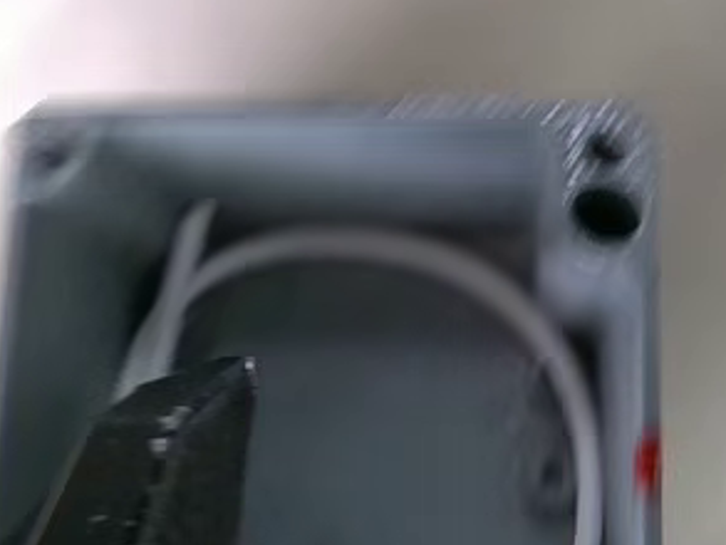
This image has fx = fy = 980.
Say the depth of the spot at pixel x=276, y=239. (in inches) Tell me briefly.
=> About 5.3 inches from the camera.
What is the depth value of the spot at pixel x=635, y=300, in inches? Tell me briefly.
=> 4.0 inches.
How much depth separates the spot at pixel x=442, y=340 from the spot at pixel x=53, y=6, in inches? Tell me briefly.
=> Just about 1.4 inches.
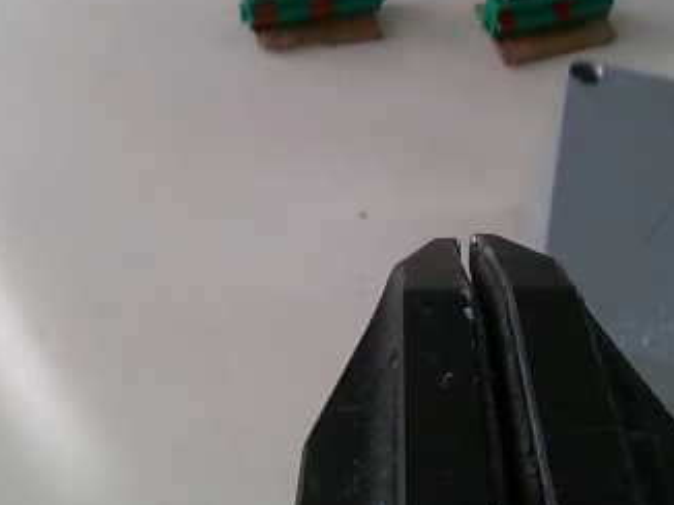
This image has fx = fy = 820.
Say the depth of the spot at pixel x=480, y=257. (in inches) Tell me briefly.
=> About 3.4 inches from the camera.
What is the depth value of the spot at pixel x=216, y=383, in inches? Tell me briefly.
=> 8.0 inches.
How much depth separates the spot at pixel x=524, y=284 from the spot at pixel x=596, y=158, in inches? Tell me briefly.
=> Just about 3.6 inches.
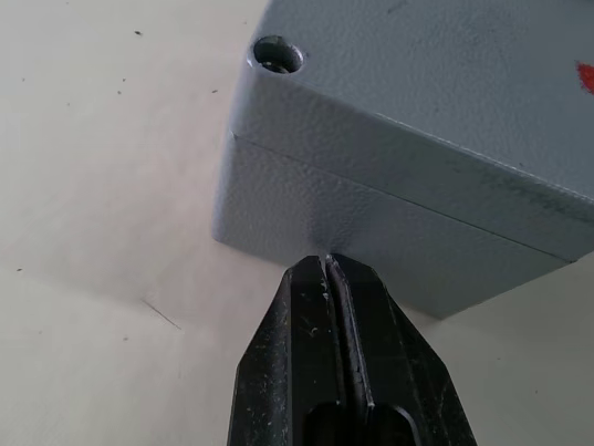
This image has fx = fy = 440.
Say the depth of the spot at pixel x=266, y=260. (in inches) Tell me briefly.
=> About 4.4 inches from the camera.
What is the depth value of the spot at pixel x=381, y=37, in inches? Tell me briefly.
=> 2.9 inches.
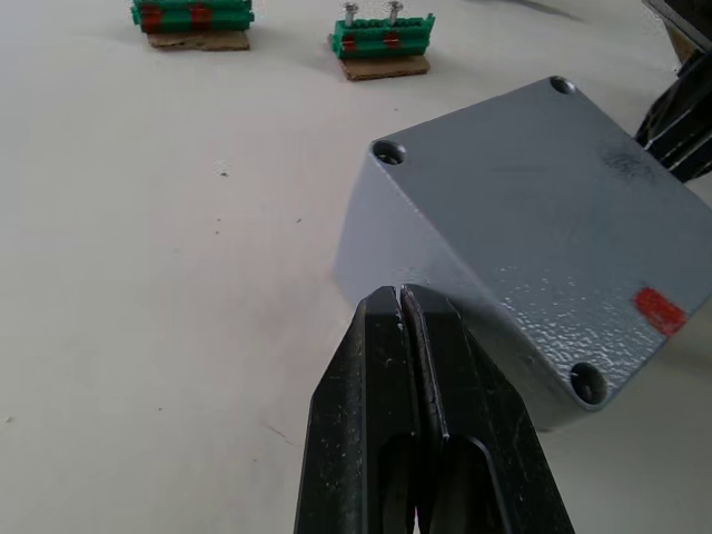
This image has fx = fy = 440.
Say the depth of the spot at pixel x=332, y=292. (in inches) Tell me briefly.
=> About 5.4 inches from the camera.
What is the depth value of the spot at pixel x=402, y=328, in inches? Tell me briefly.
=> 3.3 inches.
